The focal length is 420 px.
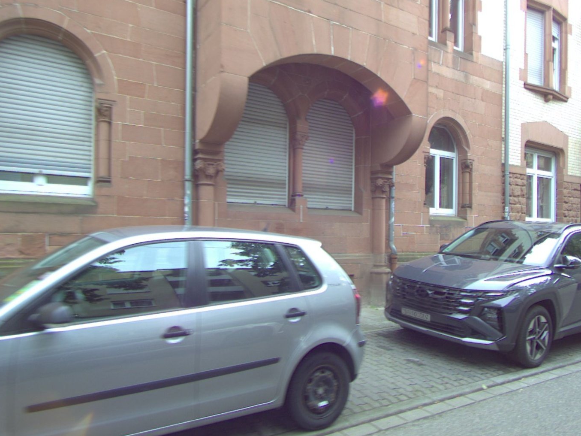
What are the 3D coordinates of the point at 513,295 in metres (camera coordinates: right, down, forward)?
(2.48, 0.83, 4.86)

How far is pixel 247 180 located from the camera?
23.5 ft

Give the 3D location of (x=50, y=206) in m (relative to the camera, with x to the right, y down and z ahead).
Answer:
(-3.05, -0.15, 5.19)

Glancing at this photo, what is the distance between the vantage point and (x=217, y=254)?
423 centimetres

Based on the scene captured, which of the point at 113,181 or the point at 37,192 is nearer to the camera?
the point at 37,192

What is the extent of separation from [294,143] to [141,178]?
9.24 ft

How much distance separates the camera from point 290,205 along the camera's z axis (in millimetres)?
7376

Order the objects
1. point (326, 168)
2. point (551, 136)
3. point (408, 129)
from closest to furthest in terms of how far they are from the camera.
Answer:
point (408, 129)
point (326, 168)
point (551, 136)

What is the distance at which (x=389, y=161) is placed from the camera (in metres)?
8.34

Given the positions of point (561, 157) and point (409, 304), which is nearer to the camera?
point (409, 304)

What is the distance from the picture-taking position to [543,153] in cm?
1299

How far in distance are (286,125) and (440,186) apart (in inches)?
191

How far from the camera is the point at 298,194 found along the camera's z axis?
7454 mm

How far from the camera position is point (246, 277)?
3918mm

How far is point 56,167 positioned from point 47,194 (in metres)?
0.41

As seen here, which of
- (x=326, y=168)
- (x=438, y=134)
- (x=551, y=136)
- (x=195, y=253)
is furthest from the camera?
(x=551, y=136)

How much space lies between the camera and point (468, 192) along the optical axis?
10185mm

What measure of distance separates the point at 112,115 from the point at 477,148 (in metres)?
8.32

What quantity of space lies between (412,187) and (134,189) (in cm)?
577

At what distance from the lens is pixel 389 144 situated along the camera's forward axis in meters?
7.85

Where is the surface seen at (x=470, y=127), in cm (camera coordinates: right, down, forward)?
(418, -202, 1024)

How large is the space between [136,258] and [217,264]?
87cm

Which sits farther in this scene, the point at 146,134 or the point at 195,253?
the point at 146,134
